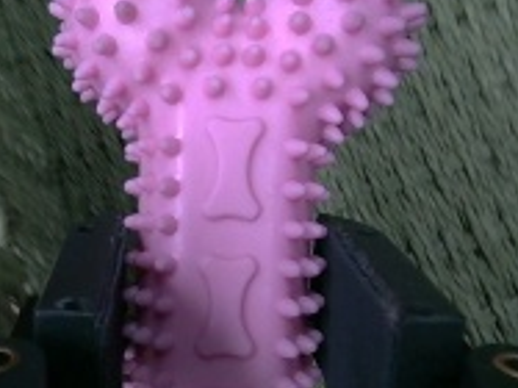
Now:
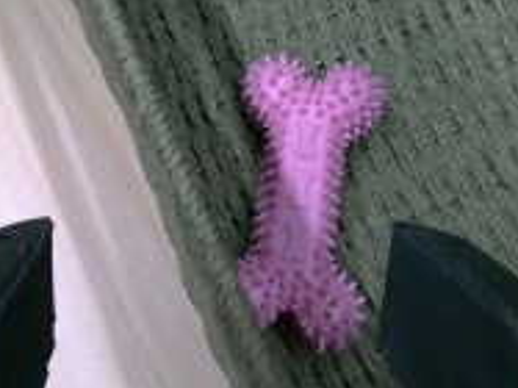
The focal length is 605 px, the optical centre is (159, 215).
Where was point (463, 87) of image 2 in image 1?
[447, 121]
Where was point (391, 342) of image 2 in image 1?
on the gripper
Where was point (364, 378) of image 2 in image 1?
out of view
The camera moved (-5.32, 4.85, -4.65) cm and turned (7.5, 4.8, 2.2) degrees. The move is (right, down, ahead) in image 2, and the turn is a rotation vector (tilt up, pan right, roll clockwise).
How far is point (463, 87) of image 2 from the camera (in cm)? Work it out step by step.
In image 1: (447, 121)
Lens distortion: small
Corrected for the turn = (447, 121) rotated by (-7.5, -4.8, -2.2) degrees = (382, 193)
Disparity in y = 193 − 87 = 106 px
Pixels from centre = 193 − 215 = -22 px
Depth = (focal length × move down − pixels from centre × move ahead) / disparity = (605 × 4.85 − (-22) × (-4.65)) / 106 = (2934.25 − 102.3) / 106 = 2831.95 / 106 = 26.7 cm
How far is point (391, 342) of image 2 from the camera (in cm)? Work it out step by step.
In image 1: it moves with the camera, so can't triangulate
Estimated depth ≈ 10.2 cm
